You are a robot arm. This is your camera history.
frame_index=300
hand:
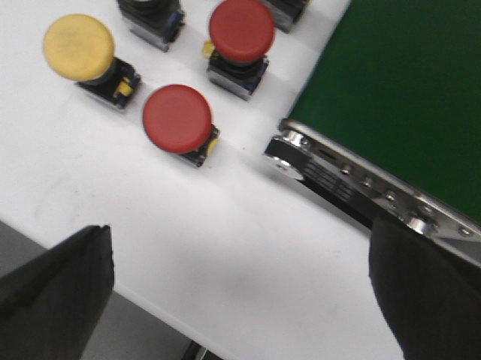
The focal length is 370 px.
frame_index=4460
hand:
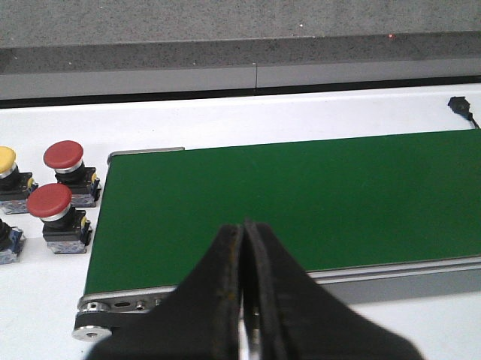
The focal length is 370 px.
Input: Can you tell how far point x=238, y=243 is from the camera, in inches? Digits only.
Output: 3.9
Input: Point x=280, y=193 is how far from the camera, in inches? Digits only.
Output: 13.7
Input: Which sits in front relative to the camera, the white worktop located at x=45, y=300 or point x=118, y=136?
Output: white worktop located at x=45, y=300
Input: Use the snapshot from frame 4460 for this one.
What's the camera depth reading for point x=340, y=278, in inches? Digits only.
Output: 11.8
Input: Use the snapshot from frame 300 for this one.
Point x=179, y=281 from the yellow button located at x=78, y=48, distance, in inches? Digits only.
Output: 6.4
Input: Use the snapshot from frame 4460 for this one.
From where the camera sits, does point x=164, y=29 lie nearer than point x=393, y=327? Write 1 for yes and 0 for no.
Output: 0
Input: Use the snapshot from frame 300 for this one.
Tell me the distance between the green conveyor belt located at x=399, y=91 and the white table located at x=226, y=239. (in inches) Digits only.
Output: 5.9
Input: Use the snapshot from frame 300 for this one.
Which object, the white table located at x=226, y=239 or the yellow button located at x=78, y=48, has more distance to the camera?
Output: white table
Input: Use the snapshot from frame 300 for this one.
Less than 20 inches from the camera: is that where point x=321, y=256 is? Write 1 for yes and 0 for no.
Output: 1
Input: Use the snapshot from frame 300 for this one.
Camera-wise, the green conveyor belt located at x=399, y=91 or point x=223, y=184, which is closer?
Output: green conveyor belt located at x=399, y=91
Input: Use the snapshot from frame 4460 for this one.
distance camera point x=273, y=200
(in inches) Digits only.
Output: 13.5
